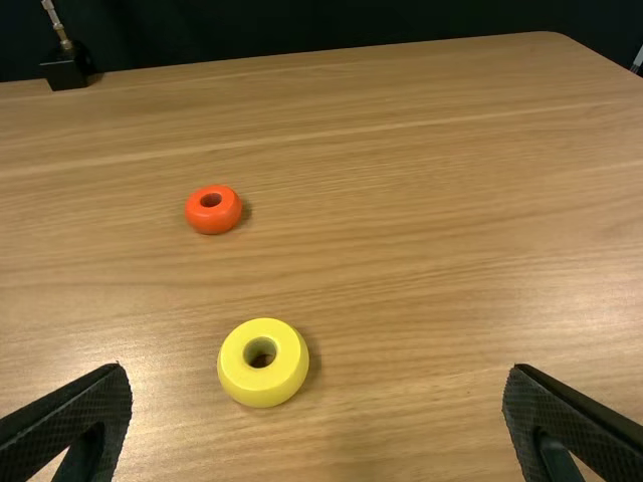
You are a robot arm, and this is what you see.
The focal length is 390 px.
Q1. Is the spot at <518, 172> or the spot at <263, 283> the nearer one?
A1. The spot at <263, 283>

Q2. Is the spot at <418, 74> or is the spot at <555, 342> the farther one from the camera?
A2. The spot at <418, 74>

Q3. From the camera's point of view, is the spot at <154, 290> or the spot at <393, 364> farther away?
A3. The spot at <154, 290>

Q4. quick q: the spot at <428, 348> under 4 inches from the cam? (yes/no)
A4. No

